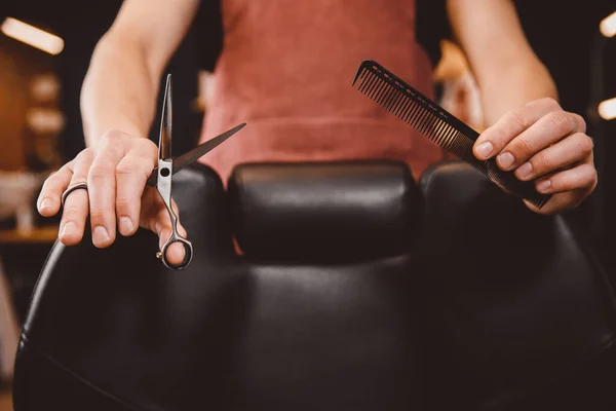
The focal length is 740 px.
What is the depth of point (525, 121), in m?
0.72
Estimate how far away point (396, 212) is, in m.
0.77
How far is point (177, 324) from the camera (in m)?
0.74
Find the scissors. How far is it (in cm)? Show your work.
Location: (172, 169)
Endpoints: (170, 76), (170, 267)
Apparent size = 267 - 76 = 191 px
Real size: about 16.8 cm
Distance = focal length * real size / apparent size = 740 * 16.8 / 191 = 65.1 cm
